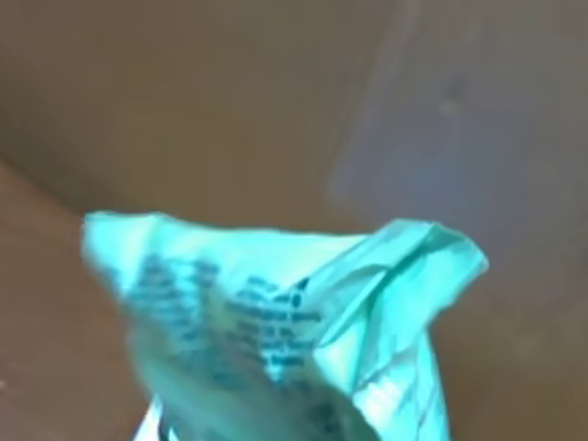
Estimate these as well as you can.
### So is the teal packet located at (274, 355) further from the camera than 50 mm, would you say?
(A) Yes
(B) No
(A)

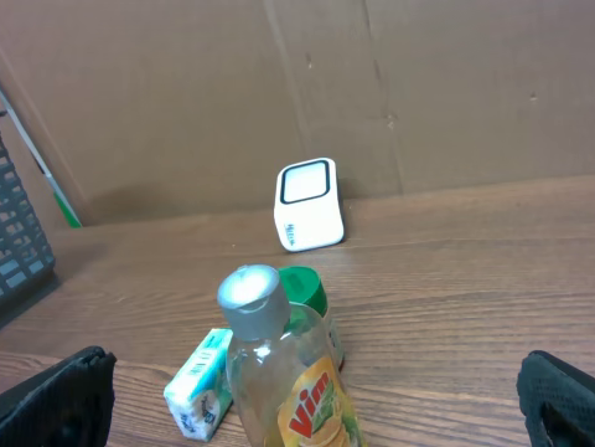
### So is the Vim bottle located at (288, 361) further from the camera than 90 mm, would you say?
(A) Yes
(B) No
(A)

